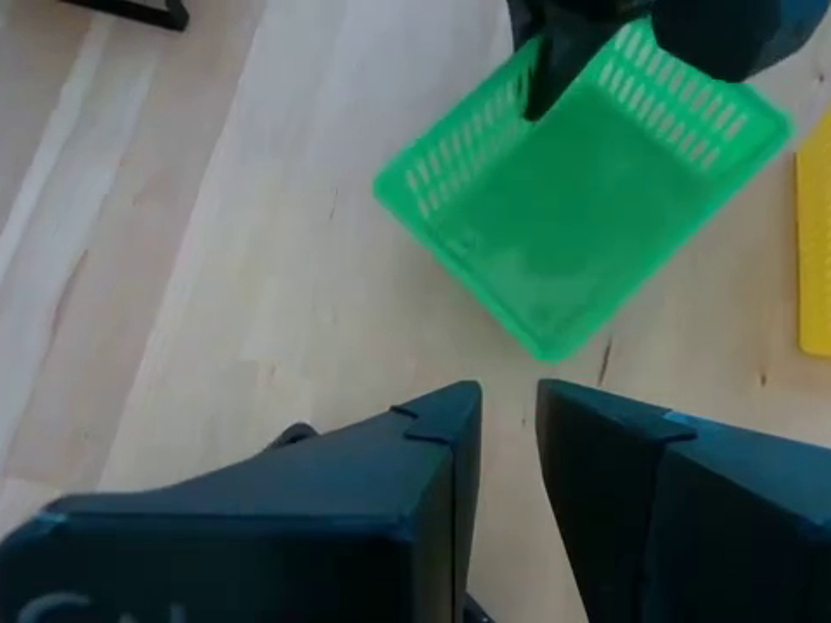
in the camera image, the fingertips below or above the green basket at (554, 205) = below
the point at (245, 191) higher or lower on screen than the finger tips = higher
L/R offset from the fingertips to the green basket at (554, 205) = right: 2 in
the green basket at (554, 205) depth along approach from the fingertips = 9 in
